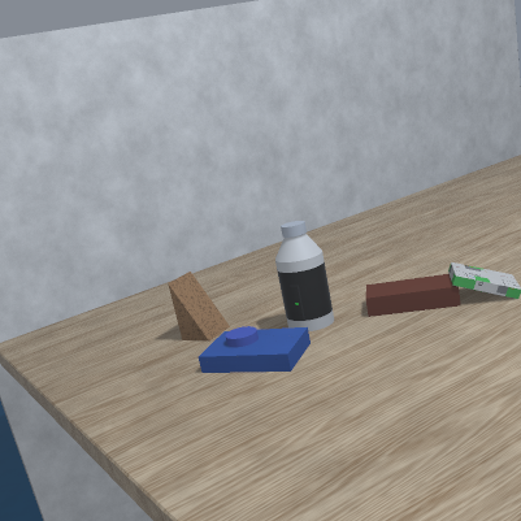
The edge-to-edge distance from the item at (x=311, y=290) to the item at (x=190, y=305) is 8.8 cm.
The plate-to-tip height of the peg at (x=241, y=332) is 1.1 cm.
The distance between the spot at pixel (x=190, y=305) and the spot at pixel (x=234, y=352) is 14.9 cm.
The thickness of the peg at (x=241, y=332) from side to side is 3.8 cm.
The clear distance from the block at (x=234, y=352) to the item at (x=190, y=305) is 4.1 cm.
